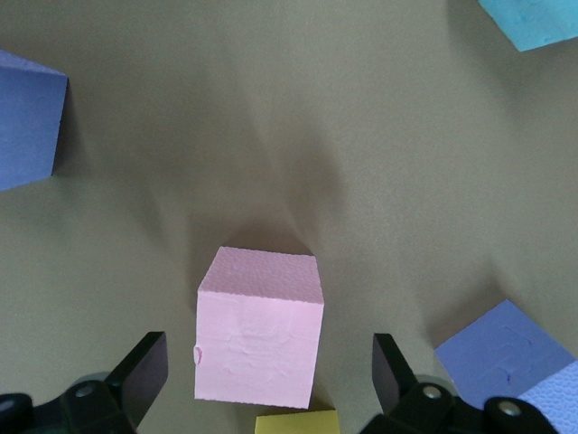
Which is nearer in depth, the pink cube at <259, 330> or the surface at <550, 159>?
pink cube at <259, 330>

Which is nearer in depth, the surface at <2, 133> or the surface at <458, 199>?
surface at <2, 133>

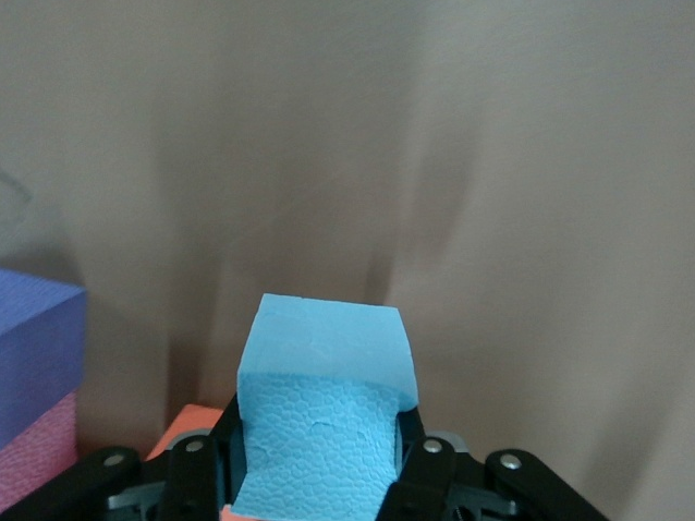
Which is nearer in depth, the surface at <502, 351> or the light blue block at <325, 417>?
light blue block at <325, 417>

Which is nearer in depth, the surface at <56, 261> or the surface at <297, 309>?
surface at <297, 309>

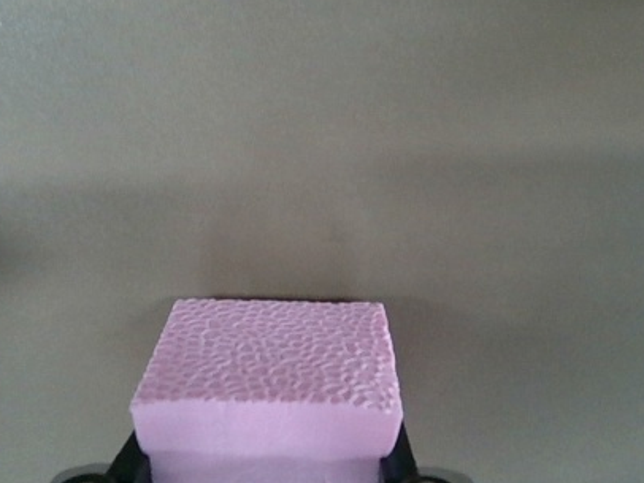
Which is nearer in depth, the surface at <54, 477> or the pink block at <267, 385>?
pink block at <267, 385>

Which is nearer in depth, the surface at <53, 41> or the surface at <357, 479>?
surface at <357, 479>

